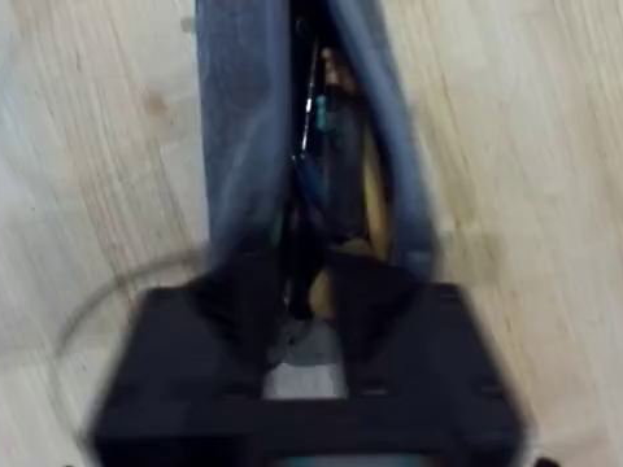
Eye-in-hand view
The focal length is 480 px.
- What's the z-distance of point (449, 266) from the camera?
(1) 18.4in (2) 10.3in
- (2)
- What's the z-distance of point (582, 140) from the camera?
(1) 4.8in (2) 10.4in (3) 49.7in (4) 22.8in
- (2)
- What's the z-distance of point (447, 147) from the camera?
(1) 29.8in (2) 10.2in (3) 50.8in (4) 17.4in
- (2)
